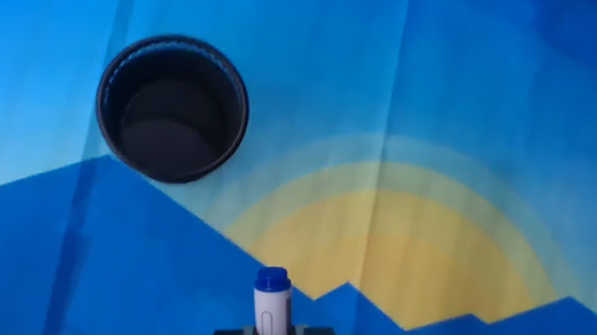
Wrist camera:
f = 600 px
1. Let me know the depth of the spot at pixel [361, 138].
around 18.8 in
2. Tell me how far into the scene the spot at pixel [139, 100] sits, measured from the camera.
around 17.4 in
3. The spot at pixel [139, 100] and the spot at pixel [525, 104]: distance?
around 12.3 in
